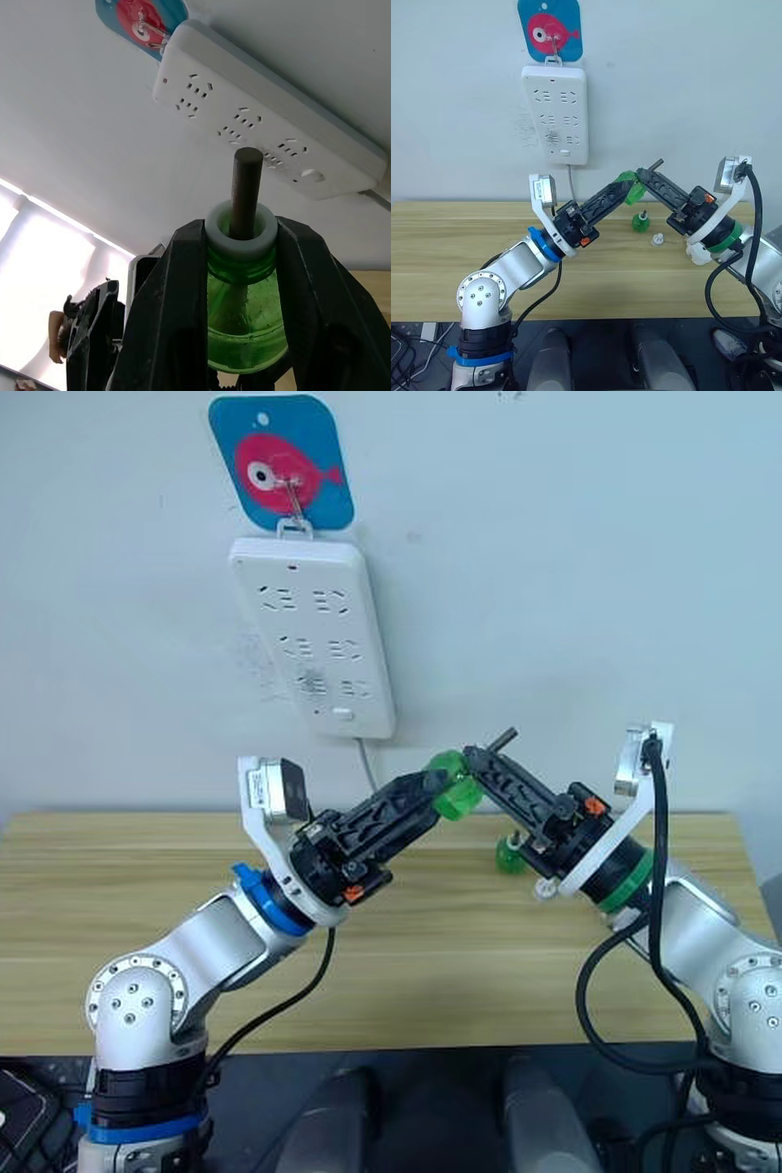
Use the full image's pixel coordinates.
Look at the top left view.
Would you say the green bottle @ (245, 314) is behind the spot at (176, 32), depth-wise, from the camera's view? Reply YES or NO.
NO
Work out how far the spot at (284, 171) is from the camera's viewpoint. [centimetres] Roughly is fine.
26
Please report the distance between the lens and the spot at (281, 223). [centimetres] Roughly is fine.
9
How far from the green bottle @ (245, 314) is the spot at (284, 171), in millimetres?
185
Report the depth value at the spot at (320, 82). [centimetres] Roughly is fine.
21
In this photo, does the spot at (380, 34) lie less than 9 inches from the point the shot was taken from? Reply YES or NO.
YES
